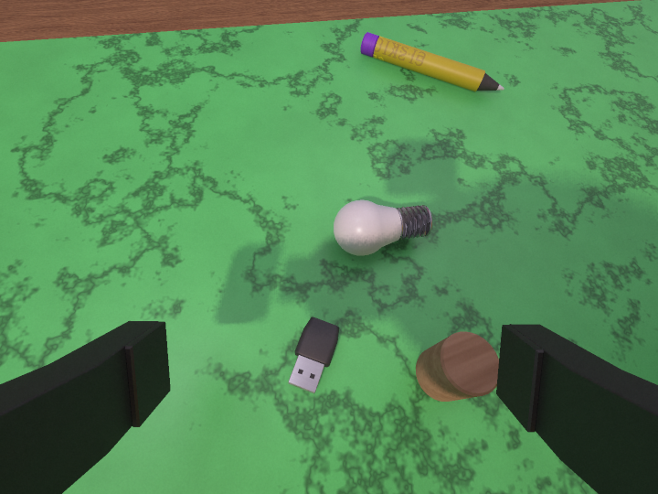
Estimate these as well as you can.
distance from camera to the USB stick? A rough figure will do. Answer: 6 inches.
distance from camera to the cylinder? A rough figure will do. Answer: 5 inches.
distance from camera to the bulb? A rough figure will do. Answer: 6 inches.
